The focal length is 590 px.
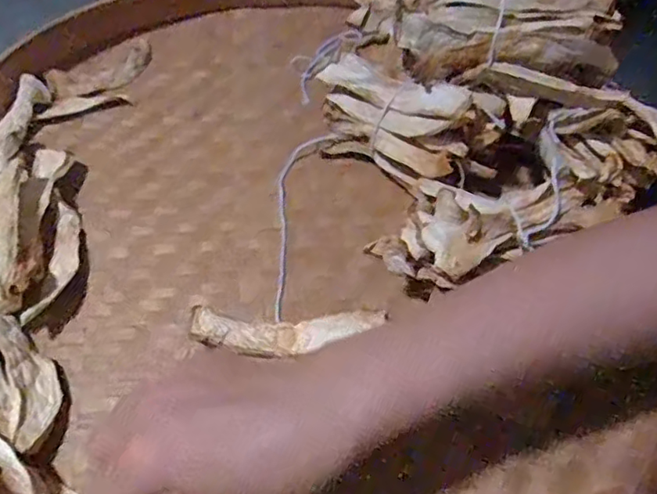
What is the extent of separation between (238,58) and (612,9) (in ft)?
1.033

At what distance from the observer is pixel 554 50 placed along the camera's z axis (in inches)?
15.05

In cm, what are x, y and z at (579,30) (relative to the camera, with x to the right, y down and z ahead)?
(16.0, -13.8, 37.6)

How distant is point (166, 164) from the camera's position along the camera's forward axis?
1.547ft

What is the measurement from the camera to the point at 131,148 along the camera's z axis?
486mm

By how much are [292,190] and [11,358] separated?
0.225 metres

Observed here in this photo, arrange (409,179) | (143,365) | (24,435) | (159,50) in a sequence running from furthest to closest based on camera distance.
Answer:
(159,50) > (409,179) > (143,365) > (24,435)

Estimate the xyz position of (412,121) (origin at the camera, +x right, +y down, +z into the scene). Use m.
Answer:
(0.061, -0.091, 0.424)

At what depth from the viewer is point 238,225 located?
43.6 cm

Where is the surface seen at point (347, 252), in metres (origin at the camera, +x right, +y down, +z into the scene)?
(0.014, 0.004, 0.427)

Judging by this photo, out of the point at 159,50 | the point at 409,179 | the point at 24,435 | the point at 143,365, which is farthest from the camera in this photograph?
the point at 159,50

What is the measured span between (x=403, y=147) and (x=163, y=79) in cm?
24.8

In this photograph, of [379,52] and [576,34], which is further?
[379,52]

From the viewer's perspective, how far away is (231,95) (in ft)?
1.712

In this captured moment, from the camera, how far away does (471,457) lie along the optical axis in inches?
14.24

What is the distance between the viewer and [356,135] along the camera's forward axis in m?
0.458

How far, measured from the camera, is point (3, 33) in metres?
1.496

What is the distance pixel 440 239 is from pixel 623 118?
0.557 ft

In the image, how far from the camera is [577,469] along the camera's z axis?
1.173 feet

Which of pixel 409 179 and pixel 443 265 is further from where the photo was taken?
pixel 409 179

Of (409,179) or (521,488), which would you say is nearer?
(521,488)

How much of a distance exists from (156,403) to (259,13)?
437 millimetres

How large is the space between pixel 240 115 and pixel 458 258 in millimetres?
255
